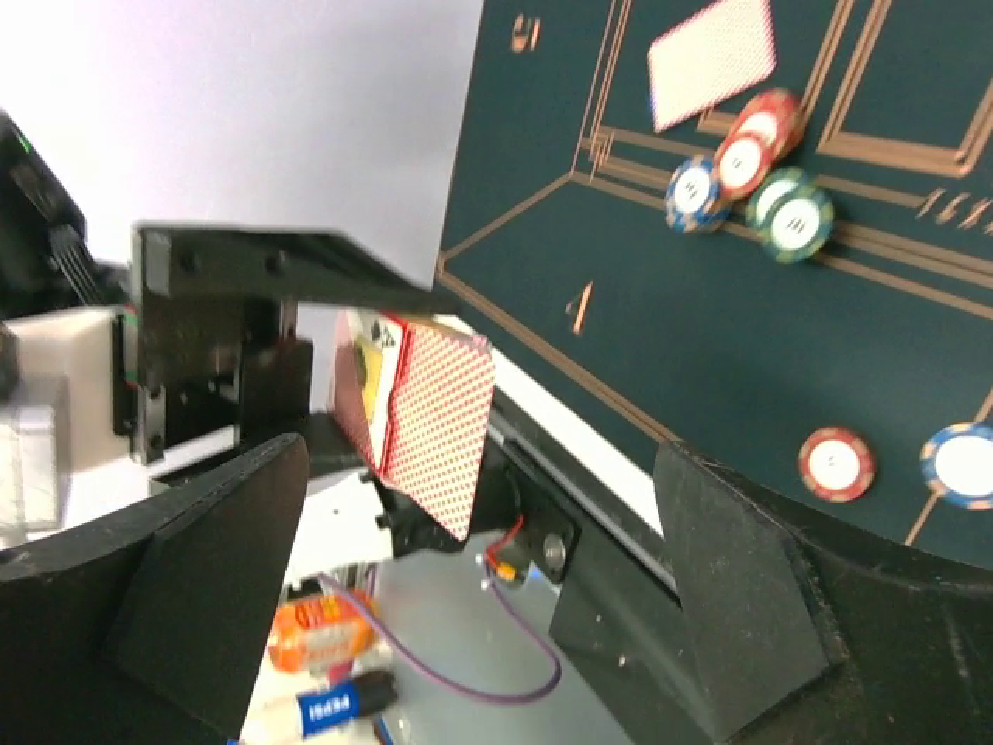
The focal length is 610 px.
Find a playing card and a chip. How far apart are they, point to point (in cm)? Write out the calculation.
Playing card: at (719, 53), depth ≈ 39.6 cm
Chip: at (835, 461), depth ≈ 33.6 cm
Gap in the image plane ≈ 26.1 cm
Depth gap = 39.6 − 33.6 = 6.0 cm
Distance = √(gap in the image plane² + depth gap²) = √(26.1² + 6.0²) = 26.8 cm
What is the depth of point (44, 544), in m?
0.080
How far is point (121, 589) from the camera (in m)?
0.073
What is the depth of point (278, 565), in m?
0.128
